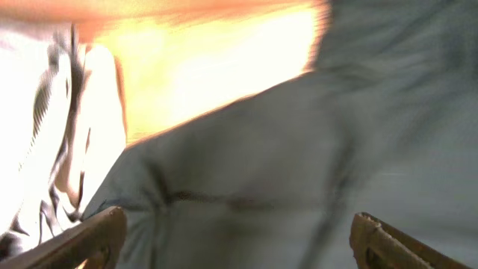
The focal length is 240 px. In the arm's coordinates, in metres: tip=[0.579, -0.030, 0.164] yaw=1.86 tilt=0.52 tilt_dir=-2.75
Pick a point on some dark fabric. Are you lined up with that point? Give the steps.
Dark fabric: at (241, 190)
Where the gripper would land: (248, 175)
Offset right in the image ≈ -0.007 m
Offset up in the image ≈ -0.016 m
Image right, in the arm's axes = (cos(yaw), sin(yaw)) = (cos(1.86), sin(1.86)) = (-0.285, 0.958)
Image up, in the arm's axes = (-sin(yaw), cos(yaw)) = (-0.958, -0.285)
Move = offset right · image right + offset up · image up = -0.007 · (-0.285, 0.958) + (-0.016) · (-0.958, -0.285) = (0.017, -0.002) m
New position = tip + move = (0.579, -0.030) + (0.017, -0.002) = (0.596, -0.032) m
Distance to move = √(0.017² + (-0.002)²) = 0.017 m
Lined up (within 0.02 m)? 0.017 < 0.02, so yes
